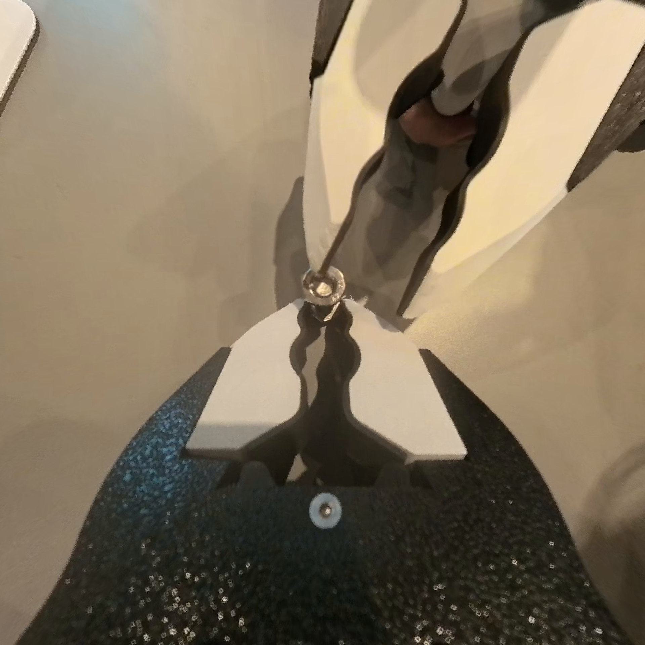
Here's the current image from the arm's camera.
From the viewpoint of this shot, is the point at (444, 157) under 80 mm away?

no

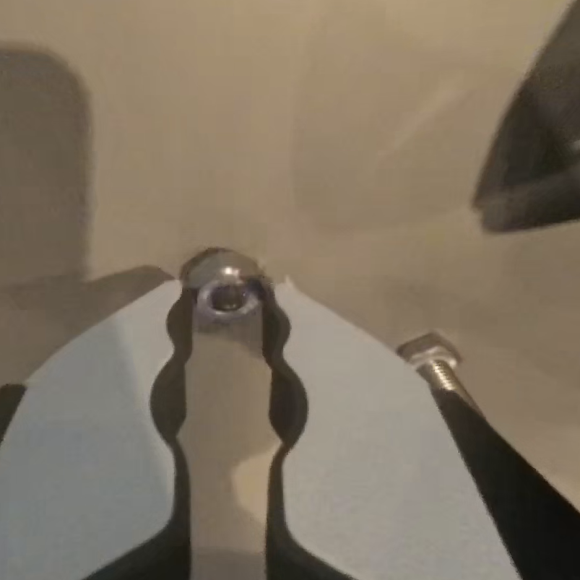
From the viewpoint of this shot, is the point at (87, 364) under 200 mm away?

yes

